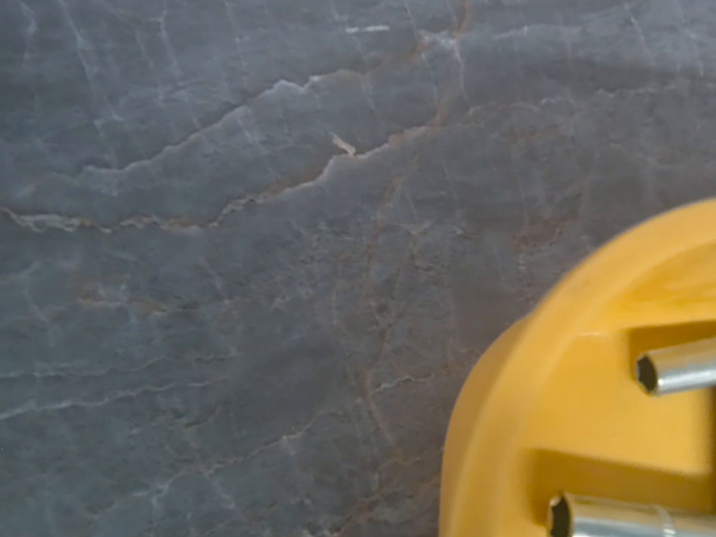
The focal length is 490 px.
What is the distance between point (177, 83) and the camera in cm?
13.2

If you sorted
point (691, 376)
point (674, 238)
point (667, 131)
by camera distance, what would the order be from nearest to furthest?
point (674, 238) → point (691, 376) → point (667, 131)

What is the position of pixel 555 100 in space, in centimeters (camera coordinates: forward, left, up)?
(13.3, -5.7, 4.5)

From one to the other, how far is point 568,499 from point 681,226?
0.237 ft

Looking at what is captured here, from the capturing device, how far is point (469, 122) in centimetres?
13.2

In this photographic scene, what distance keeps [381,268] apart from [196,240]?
0.045 metres

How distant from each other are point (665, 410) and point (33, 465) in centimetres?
15.3

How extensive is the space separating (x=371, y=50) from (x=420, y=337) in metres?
0.073

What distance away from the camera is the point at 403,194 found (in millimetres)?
129

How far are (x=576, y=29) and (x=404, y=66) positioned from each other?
2.07 inches

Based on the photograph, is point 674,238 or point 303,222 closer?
point 674,238

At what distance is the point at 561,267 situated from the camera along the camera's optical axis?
12.7 cm

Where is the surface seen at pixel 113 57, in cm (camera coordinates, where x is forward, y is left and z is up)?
(13.2, 5.6, 4.7)

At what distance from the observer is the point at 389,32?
13.5cm

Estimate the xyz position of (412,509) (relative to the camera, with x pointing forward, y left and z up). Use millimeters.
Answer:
(119, -14, -57)

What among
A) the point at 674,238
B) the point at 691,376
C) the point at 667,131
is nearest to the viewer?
the point at 674,238

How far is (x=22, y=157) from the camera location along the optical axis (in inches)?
5.09

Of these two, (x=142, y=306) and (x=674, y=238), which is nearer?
(x=674, y=238)

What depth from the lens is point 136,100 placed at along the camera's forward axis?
0.431ft

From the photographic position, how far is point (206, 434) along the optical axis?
12.2 cm

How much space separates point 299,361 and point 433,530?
52 millimetres

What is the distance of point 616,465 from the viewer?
0.115 meters
